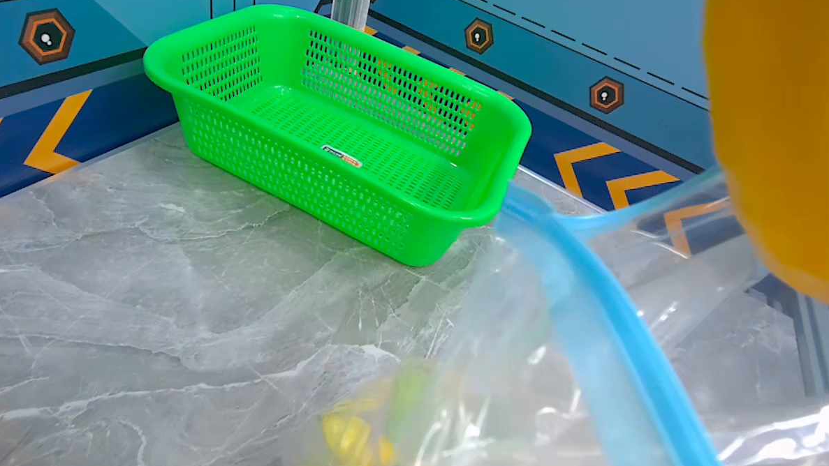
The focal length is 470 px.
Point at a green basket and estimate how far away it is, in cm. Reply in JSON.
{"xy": [352, 127], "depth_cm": 62.5}
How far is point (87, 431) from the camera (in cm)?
29.8
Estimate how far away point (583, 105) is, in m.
0.654
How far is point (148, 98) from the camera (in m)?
0.524
